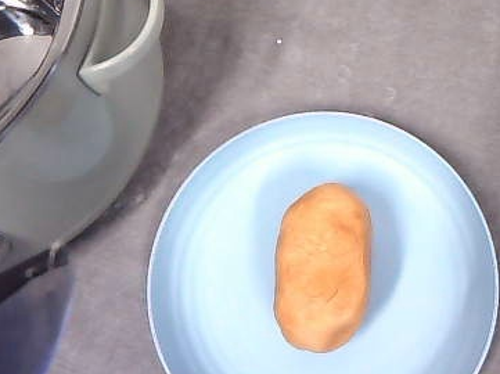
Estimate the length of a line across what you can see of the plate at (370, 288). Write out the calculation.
True size ≈ 19.9 cm
Edge pixels: (150, 267), (496, 301)
Size in the image = √((496 - 150)² + (301 - 267)²) = 348 px
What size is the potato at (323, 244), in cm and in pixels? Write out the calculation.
True size ≈ 8.8 cm
Edge pixels: (320, 351), (325, 185)
Size in the image = √((325 - 320)² + (351 - 185)²) = 166 px
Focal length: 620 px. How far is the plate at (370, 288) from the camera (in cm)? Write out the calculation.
Depth = focal length × true size / size in the image = 620 × 19.9 / 348 = 35.5 cm
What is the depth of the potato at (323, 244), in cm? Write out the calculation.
Depth = focal length × true size / size in the image = 620 × 8.8 / 166 = 32.9 cm
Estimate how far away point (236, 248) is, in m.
0.39
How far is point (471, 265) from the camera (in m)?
0.36
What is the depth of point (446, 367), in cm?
34.1
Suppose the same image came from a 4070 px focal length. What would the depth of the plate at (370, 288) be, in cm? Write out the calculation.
Depth = focal length × true size / size in the image = 4070 × 19.9 / 348 = 232.7 cm
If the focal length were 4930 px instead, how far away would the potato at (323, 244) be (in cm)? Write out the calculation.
Depth = focal length × true size / size in the image = 4930 × 8.8 / 166 = 261.3 cm
